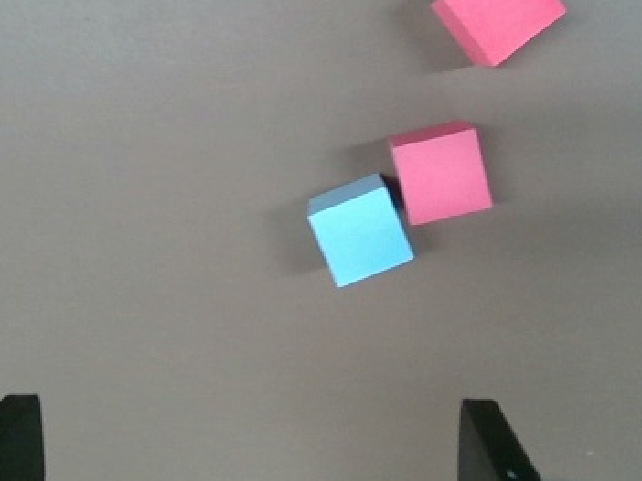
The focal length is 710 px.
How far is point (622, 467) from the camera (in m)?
0.61
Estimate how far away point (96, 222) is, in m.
0.58
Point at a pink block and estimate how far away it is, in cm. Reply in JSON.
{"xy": [505, 0], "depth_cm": 48.8}
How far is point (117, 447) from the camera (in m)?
0.62
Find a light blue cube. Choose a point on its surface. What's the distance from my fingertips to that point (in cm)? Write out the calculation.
Where the fingertips would meet: at (250, 440), depth ≈ 16.4 cm
Light blue cube: at (355, 224), depth ≈ 51.6 cm
Ahead = object depth - fingertip depth = 51.6 - 16.4 = 35.2 cm
Right of the fingertips ≈ 5.5 cm
Down from the fingertips ≈ -2.5 cm
Distance = sqrt(ahead^2 + right^2 + down^2) = sqrt(35.2^2 + 5.5^2 + (-2.5)^2) = 35.7 cm
